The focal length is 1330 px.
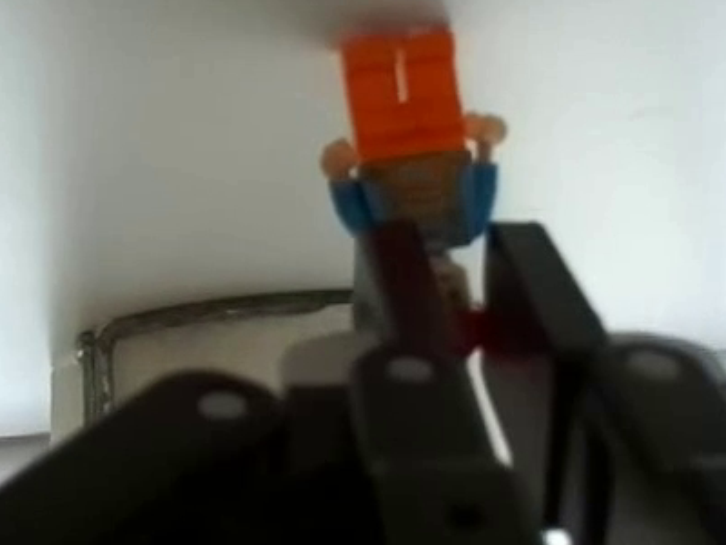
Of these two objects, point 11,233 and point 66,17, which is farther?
point 11,233

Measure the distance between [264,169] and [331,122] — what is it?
0.026 metres

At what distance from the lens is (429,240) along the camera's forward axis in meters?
0.173

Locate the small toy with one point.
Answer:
(414, 144)

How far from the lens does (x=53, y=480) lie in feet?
0.346

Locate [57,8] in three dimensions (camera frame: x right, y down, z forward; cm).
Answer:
(-3.9, -3.3, 16.4)

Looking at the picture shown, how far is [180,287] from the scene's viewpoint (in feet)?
1.097

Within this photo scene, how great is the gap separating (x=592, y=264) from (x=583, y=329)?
22.2 cm

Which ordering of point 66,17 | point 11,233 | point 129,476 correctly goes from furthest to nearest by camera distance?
1. point 11,233
2. point 66,17
3. point 129,476

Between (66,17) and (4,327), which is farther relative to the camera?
(4,327)

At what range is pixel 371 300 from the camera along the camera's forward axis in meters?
0.156

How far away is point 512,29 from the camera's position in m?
0.188

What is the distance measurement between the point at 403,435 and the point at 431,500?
1.3cm

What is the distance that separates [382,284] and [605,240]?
0.184 m

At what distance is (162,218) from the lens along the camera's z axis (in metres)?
0.270

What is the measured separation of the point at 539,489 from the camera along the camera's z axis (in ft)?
0.454

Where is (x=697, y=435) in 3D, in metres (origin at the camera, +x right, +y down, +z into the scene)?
(0.027, 0.013, 0.117)

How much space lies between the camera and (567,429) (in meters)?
0.135
